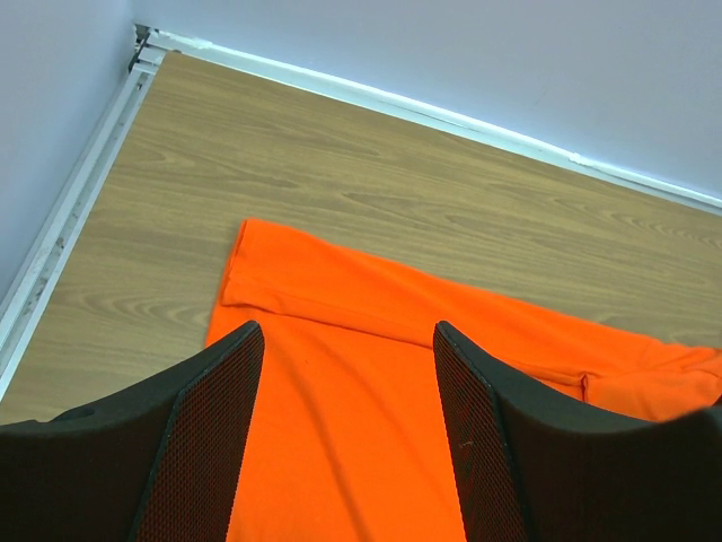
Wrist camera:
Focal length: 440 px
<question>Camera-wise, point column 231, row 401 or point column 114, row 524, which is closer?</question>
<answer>Point column 114, row 524 is nearer the lens.</answer>
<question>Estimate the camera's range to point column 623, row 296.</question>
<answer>Somewhere near 54.0 centimetres.</answer>
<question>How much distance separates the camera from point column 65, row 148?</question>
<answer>It's 42.8 centimetres away.</answer>
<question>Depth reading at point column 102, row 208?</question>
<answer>That's 39.7 centimetres.</answer>
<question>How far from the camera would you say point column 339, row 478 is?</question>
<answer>The depth is 35.3 centimetres.</answer>
